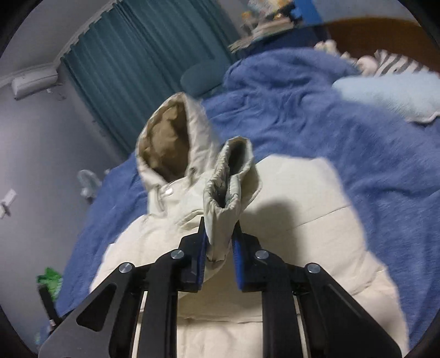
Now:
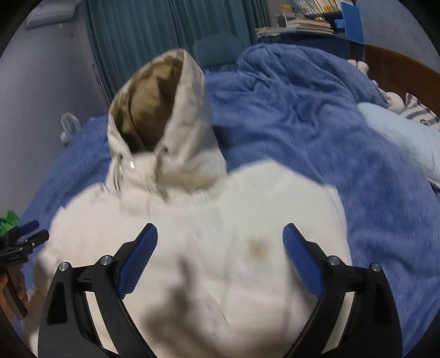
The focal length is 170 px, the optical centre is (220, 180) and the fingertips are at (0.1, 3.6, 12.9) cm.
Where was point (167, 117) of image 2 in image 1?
[187, 147]
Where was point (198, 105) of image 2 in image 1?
[208, 131]
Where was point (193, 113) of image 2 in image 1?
[206, 138]
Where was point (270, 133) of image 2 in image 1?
[268, 136]
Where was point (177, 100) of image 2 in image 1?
[190, 132]
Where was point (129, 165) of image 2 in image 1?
[167, 191]
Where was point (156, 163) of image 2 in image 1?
[189, 182]
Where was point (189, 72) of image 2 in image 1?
[192, 109]
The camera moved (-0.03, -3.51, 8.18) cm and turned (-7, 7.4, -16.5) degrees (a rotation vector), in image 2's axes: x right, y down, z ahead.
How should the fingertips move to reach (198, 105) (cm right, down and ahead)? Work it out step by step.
Match in image 1: (208, 131)
Lens distortion: small
With the camera's turn undone = (208, 131) rotated by (7, -7.4, 16.5) degrees = (203, 102)
Shift in x = 203 − 198 = 5 px, too small to triangulate
Depth by eye ≈ 24.0 cm
Right of the camera ≈ -3.3 cm
Down from the camera ≈ -11.4 cm
From the fingertips = (right, down, depth) − fingertips = (-3.3, -11.4, 24.0) − (0.1, 3.6, 12.9) = (-3.4, -15.0, 11.1) cm
Between the fingers? no
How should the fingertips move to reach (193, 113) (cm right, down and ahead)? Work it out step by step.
Match in image 1: (206, 138)
Lens distortion: small
With the camera's turn undone = (206, 138) rotated by (7, -7.4, 16.5) degrees = (199, 109)
Shift in x = 199 − 193 = 6 px, too small to triangulate
Depth by eye ≈ 23.0 cm
Right of the camera ≈ -4.0 cm
Down from the camera ≈ -9.8 cm
From the fingertips = (right, down, depth) − fingertips = (-4.0, -9.8, 23.0) − (0.1, 3.6, 12.9) = (-4.1, -13.4, 10.1) cm
Between the fingers? no
